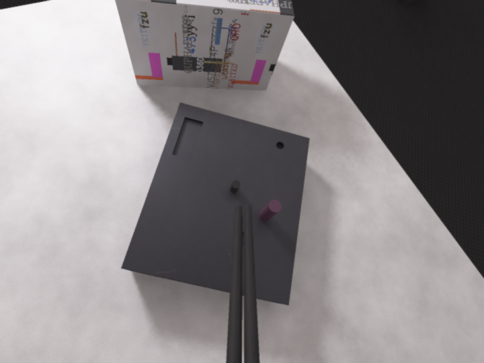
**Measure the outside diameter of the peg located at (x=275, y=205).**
1.0 cm.

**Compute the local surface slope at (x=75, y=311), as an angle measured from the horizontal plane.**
0°.

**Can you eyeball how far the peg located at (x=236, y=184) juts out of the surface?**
1.4 cm.

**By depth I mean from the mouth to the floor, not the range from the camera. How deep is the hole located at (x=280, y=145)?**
0.5 cm.

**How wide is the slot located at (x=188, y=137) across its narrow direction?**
1.8 cm.

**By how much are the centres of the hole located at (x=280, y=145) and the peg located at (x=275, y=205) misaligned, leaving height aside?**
7.5 cm.

